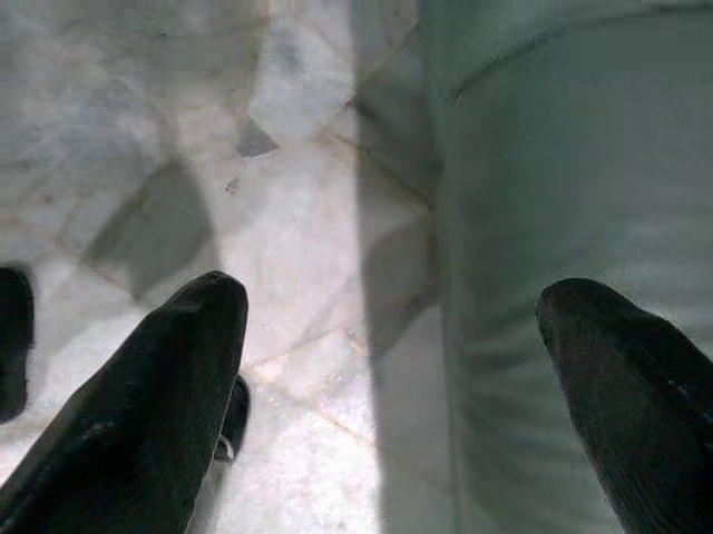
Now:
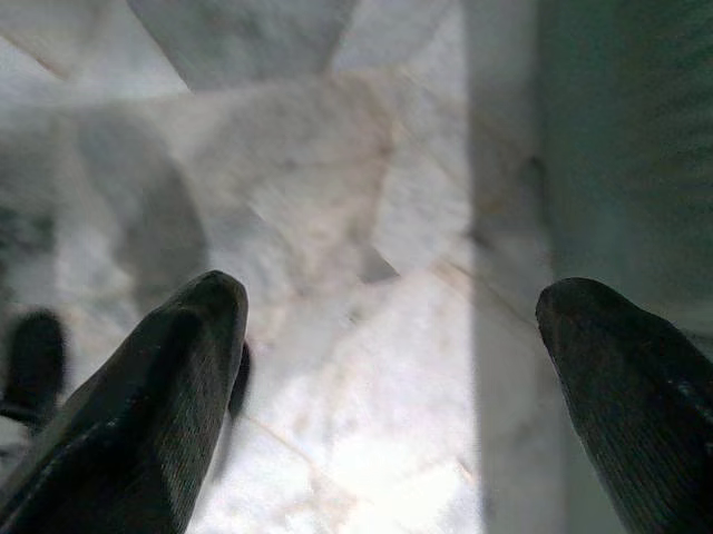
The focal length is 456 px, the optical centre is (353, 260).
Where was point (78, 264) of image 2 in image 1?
out of view
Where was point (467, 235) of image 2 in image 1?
[350, 105]
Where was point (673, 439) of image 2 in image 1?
on the gripper
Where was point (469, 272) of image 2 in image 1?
[353, 142]
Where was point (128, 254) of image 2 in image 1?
out of view
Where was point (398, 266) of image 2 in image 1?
[278, 138]
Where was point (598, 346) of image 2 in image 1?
on the gripper
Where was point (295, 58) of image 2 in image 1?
out of view
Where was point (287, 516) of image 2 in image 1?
hidden
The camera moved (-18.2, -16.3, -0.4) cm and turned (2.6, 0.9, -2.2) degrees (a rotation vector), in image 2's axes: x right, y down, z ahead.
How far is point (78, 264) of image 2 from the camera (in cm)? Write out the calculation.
Match in image 1: out of view, so can't triangulate
Depth ≈ 61.3 cm
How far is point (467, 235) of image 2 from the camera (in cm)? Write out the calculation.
Match in image 1: (350, 105)
Lens distortion: small
Without the rotation = (350, 105) rotated by (-2.6, -0.9, 2.2) degrees = (348, 128)
Parallax in x = 348 - 467 = -119 px
Pixels from centre = 348 - 353 = -5 px
Depth = (focal length * move right - pixels from centre * move ahead) / parallax = (456 * (-18.2) - (-5) * (-0.4)) / (-119) = (-8299.2 - 2) / (-119) = -8301.2 / (-119) = 69.8 cm
